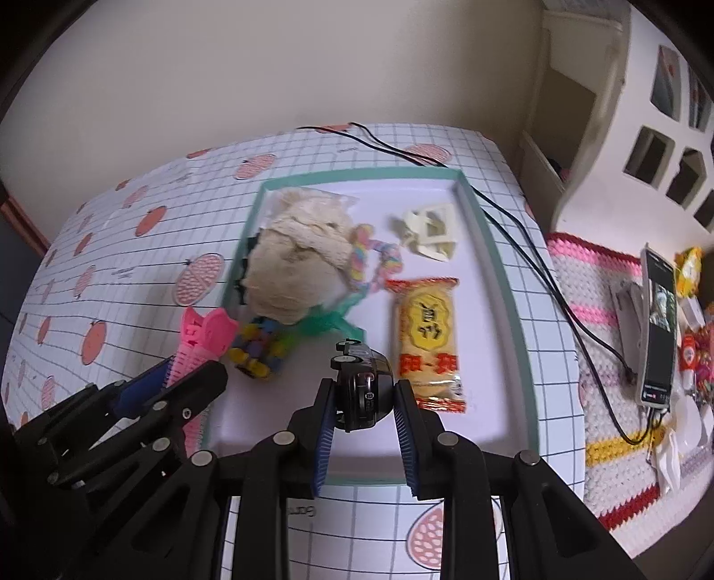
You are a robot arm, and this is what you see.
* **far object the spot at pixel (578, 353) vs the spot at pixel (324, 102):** The spot at pixel (324, 102).
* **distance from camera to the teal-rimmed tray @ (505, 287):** 19.8 cm.
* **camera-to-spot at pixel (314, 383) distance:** 19.9 cm.
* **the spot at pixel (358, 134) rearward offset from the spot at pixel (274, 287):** 19.7 cm.
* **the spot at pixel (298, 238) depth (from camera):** 19.0 cm.
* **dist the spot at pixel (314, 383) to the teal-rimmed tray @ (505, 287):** 16.7 cm.
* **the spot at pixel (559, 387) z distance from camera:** 18.1 cm.
